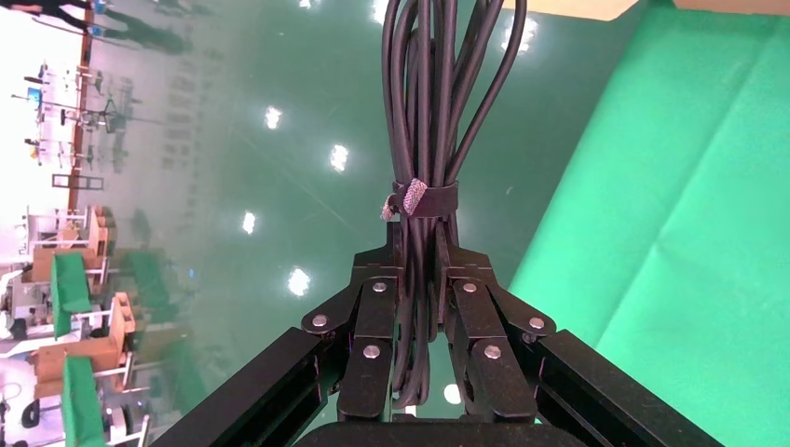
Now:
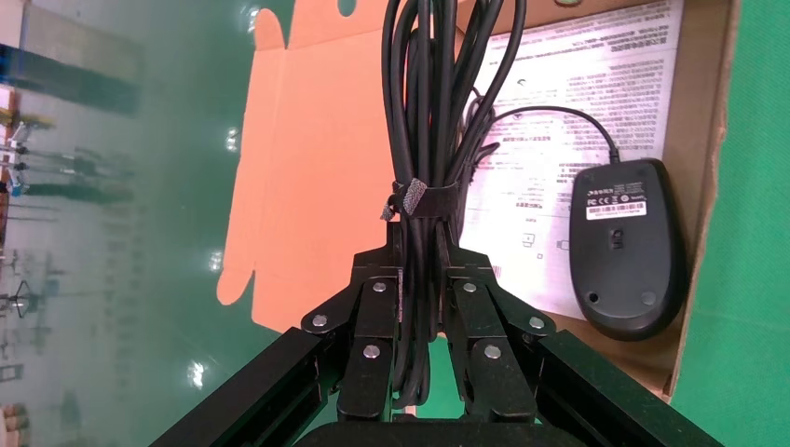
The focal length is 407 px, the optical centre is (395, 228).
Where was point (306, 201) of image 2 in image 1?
out of view
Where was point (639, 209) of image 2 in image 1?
out of view
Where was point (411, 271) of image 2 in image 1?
moved
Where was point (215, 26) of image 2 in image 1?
out of view
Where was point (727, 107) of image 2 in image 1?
out of view
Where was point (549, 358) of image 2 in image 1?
on the gripper
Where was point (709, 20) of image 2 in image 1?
out of view
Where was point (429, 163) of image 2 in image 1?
moved
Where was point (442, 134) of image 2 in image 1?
moved
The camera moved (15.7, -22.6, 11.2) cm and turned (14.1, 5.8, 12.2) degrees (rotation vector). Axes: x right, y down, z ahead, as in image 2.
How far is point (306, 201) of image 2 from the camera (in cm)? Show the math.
Match in image 1: out of view, so can't triangulate
Estimated depth ≈ 39.8 cm
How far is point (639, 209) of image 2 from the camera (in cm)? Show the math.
Match in image 1: out of view, so can't triangulate
Estimated depth ≈ 21.7 cm
